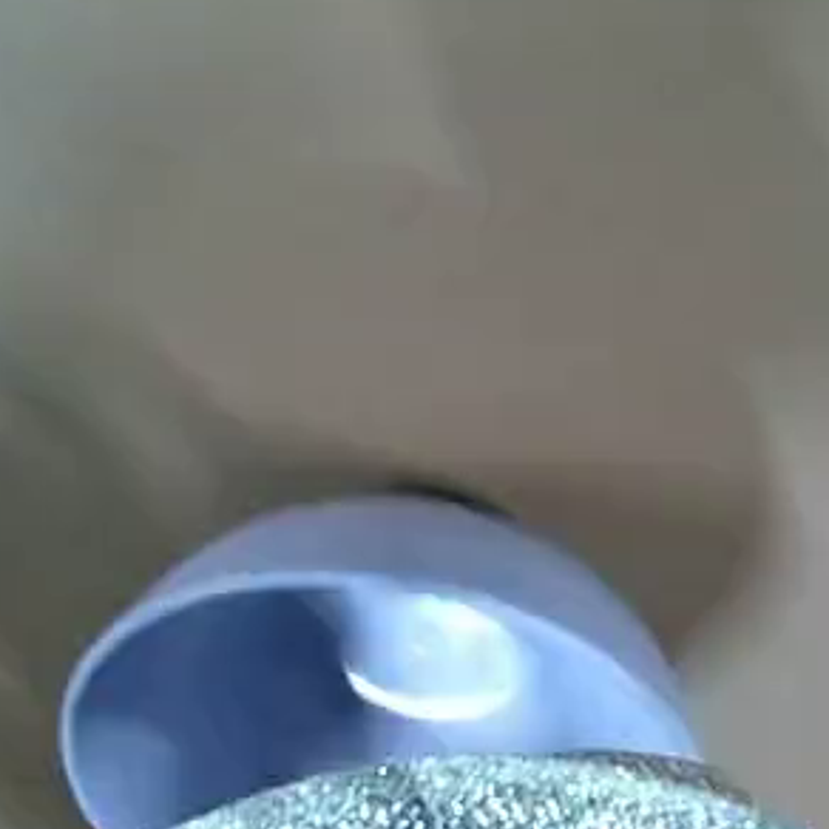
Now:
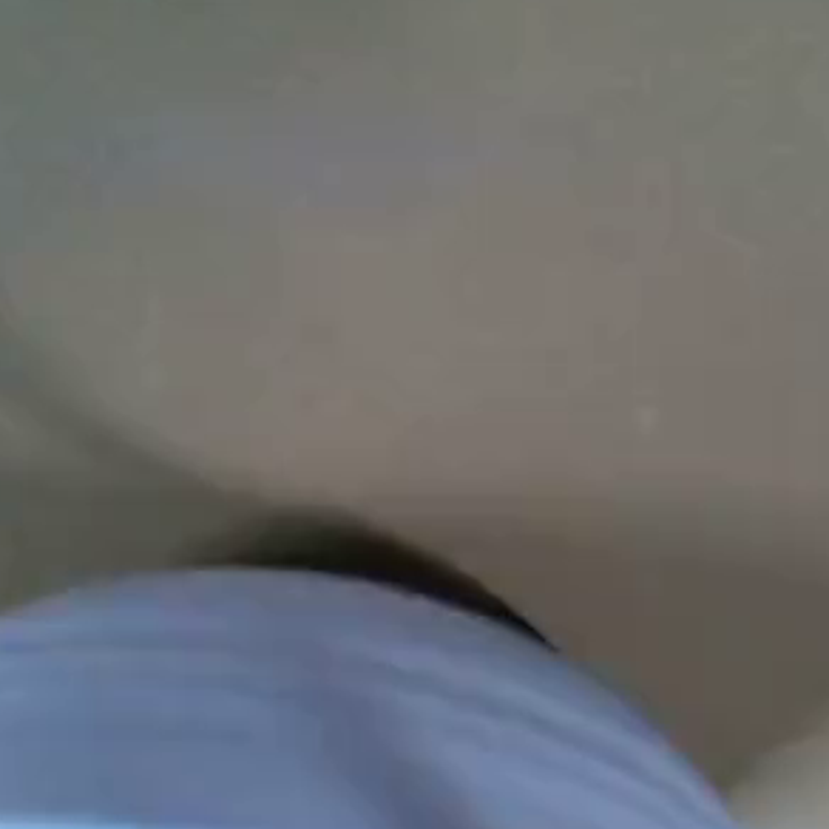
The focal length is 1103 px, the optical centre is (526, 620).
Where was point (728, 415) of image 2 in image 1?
[658, 418]
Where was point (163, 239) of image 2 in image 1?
[360, 318]
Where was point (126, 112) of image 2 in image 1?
[351, 255]
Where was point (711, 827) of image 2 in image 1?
[647, 642]
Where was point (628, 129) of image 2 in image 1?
[602, 268]
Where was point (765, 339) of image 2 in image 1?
[675, 375]
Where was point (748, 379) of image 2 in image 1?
[667, 397]
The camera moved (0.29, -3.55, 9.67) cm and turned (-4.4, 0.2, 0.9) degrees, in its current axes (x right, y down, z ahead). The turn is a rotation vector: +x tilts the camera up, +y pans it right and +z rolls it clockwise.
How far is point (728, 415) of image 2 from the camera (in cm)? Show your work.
Match in image 1: (658, 418)
Lens distortion: small
Corrected for the turn = (658, 418) rotated by (4.4, -0.2, -0.9) degrees = (652, 327)
Parallax in y = 327 − 415 = -88 px
Pixels from centre = 327 − 620 = -293 px
Depth = (focal length × move down − pixels from centre × move ahead) / parallax = (1103 × (-3.55) − (-293) × 9.67) / (-88) = (-3915.65 − (-2833.31)) / (-88) = -1082.34 / (-88) = 12.3 cm
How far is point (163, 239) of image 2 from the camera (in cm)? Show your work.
Match in image 1: (360, 318)
Lens distortion: small
Corrected for the turn = (360, 318) rotated by (4.4, -0.2, -0.9) degrees = (346, 227)
Parallax in x = 346 − 163 = 183 px
Pixels from centre = 346 − 526 = -180 px
Depth = (focal length × move right − pixels from centre × move ahead) / parallax = (1103 × 0.29 − (-180) × 9.67) / 183 = (319.87 − (-1740.6)) / 183 = 2060.47 / 183 = 11.3 cm
